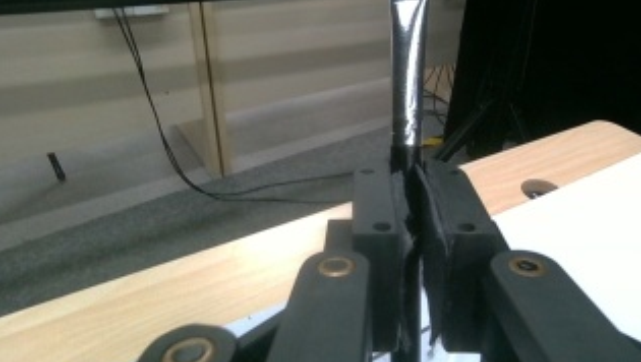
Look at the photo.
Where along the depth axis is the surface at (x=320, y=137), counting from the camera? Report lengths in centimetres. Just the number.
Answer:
187
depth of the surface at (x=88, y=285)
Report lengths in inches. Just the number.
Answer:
49
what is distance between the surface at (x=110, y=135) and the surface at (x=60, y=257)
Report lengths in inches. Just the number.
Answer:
15
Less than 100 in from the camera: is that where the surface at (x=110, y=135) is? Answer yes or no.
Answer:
yes
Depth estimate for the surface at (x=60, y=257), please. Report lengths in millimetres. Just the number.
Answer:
1334
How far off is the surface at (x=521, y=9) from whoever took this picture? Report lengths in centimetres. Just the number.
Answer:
130
